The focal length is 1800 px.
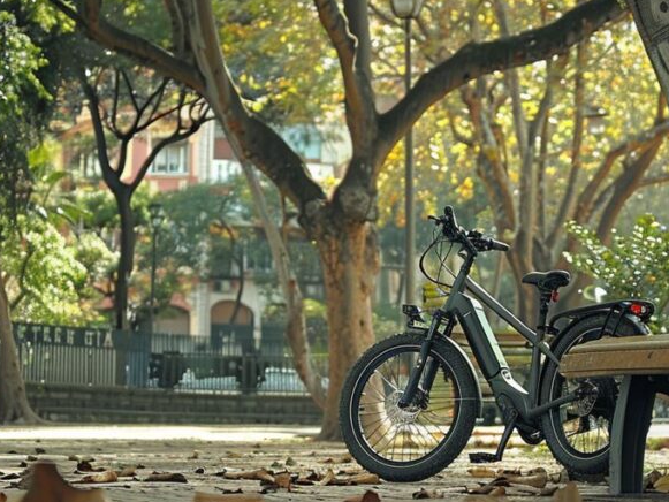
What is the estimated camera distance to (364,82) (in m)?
20.0

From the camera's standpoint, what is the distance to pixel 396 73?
114 ft

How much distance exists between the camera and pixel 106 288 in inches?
2831

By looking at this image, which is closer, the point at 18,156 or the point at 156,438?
the point at 156,438

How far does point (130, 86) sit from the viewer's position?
37289mm

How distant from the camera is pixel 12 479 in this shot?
348 inches

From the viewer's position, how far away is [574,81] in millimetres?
30364

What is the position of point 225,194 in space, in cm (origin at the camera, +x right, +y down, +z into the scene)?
(-460, -240, 7570)

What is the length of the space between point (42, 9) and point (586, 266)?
32.7 feet

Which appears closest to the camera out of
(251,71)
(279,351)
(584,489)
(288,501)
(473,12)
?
(288,501)

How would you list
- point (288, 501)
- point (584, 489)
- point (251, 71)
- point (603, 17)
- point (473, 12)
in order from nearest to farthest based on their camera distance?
point (288, 501), point (584, 489), point (603, 17), point (473, 12), point (251, 71)

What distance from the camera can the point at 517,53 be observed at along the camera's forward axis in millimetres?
19182

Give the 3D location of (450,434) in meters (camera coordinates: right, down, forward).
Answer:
(0.61, 0.96, 9.41)

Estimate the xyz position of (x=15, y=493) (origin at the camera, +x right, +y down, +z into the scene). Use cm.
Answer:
(-125, 95, 705)

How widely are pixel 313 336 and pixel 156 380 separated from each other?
1392 inches

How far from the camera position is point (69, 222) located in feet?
179

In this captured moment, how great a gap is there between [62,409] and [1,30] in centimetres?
1145

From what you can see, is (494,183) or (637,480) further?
(494,183)

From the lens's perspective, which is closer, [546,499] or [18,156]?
[546,499]

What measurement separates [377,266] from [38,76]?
1314 centimetres

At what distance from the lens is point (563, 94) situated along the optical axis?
1273 inches

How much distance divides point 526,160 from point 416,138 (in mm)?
6295

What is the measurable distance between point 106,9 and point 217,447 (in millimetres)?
20344
